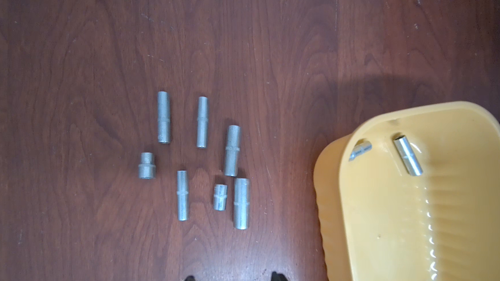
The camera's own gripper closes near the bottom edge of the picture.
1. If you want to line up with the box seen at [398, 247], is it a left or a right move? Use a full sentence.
To bring the tool in line with the box seen at [398, 247], nudge it right.
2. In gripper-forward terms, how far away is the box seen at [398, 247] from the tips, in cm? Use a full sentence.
In the pointing direction, the distance still to close between the jaws and the box seen at [398, 247] is 10.2 cm.
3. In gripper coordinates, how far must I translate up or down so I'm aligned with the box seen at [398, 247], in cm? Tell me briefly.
Move the gripper 9.5 cm down.
